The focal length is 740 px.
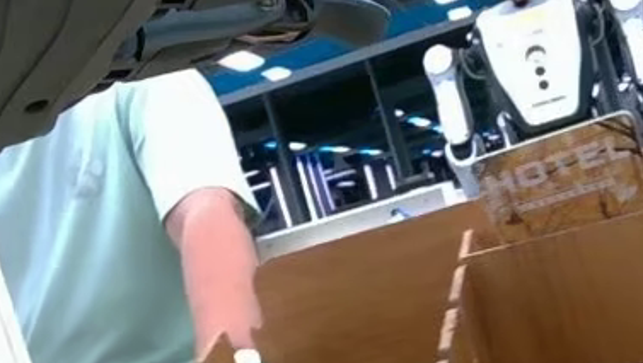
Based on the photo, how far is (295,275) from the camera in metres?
0.303

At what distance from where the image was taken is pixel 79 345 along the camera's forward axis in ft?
3.239

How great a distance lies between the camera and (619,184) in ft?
0.745

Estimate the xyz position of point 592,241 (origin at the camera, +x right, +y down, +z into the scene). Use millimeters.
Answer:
(89, 19, 233)

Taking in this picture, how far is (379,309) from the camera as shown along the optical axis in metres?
0.292

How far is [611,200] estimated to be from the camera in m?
0.230

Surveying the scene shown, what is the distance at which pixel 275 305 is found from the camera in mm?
307

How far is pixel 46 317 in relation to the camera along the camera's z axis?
100.3 centimetres

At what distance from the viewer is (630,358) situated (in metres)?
0.231

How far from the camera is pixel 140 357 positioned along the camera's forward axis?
0.974 m

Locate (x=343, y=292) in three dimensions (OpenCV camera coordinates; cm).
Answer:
(1.0, 4.4, 29.6)

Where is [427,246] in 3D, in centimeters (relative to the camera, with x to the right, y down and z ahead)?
(4.1, 2.5, 28.3)
